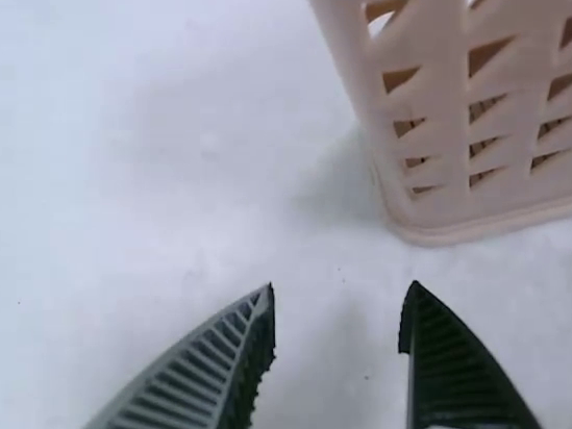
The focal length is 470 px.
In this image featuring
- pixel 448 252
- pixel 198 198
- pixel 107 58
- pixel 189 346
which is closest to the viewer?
pixel 189 346

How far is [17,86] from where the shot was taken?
0.923 ft

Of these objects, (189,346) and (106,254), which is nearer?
(189,346)

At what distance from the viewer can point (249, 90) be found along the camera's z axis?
206 millimetres

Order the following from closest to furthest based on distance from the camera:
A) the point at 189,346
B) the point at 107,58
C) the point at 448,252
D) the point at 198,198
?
the point at 189,346 → the point at 448,252 → the point at 198,198 → the point at 107,58

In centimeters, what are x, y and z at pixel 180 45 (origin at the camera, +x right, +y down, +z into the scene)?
(-5.2, -8.4, 23.6)

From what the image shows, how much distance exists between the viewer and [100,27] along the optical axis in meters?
0.271

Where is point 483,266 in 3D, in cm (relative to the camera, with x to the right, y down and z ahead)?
(6.0, 1.6, 14.0)

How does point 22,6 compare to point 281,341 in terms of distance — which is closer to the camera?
point 281,341

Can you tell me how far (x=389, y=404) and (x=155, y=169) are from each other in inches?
5.38

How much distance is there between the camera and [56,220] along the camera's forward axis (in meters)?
0.222

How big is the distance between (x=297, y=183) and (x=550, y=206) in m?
0.085

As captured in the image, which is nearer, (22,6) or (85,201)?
(85,201)

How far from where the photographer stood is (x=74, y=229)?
0.215 m

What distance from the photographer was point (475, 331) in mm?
134

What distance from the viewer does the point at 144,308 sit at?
184mm

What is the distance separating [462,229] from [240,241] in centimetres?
8.0

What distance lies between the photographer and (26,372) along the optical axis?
0.195 meters

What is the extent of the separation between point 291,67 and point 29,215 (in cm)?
14.4

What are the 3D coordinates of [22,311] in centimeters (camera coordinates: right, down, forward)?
(-11.4, 4.2, 20.9)

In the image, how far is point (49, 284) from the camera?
208mm

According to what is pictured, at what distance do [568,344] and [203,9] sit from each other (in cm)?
21.5

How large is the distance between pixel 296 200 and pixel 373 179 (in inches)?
1.17
